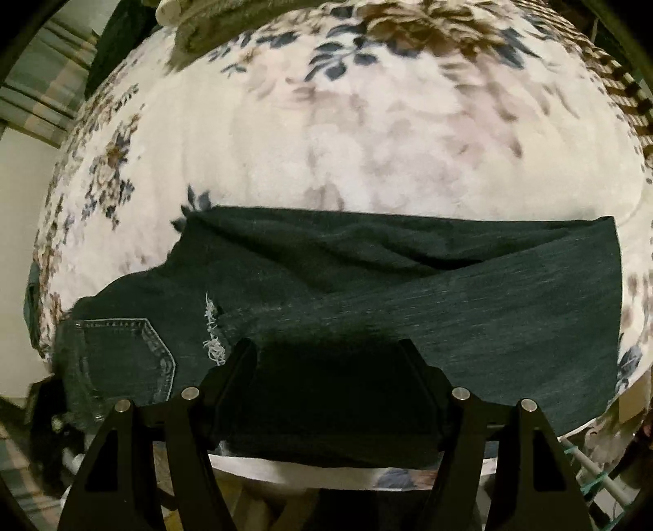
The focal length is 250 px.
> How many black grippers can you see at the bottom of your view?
Two grippers
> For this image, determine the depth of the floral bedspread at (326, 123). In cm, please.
Approx. 15.9 centimetres
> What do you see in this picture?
A folded pair of dark jeans lies on a pale floral-patterned cover, with two black grippers reaching in from the bottom edge.
